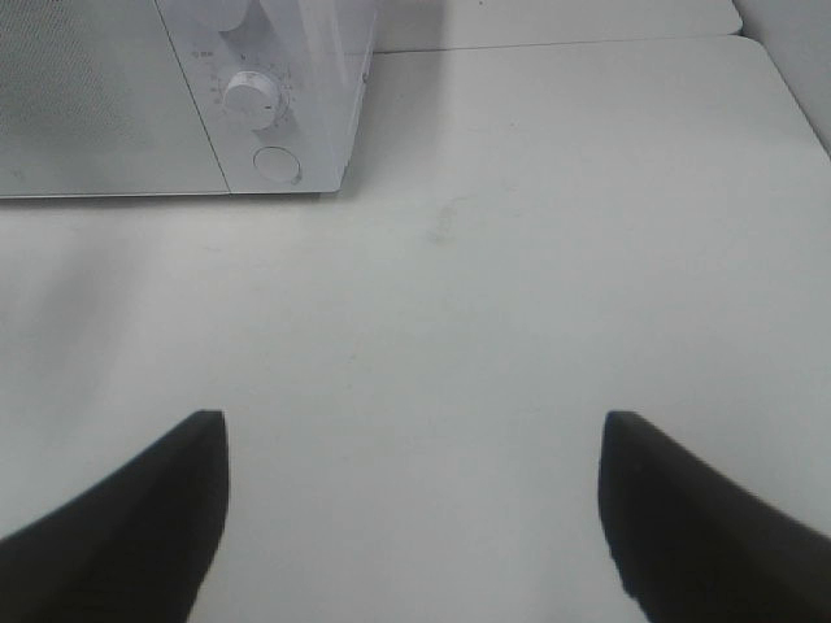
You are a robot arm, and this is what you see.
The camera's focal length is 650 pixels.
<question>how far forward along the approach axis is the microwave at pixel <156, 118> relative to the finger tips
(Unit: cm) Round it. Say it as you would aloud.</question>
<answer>forty centimetres</answer>
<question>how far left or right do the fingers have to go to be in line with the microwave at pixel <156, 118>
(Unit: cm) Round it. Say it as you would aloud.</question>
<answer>left nineteen centimetres</answer>
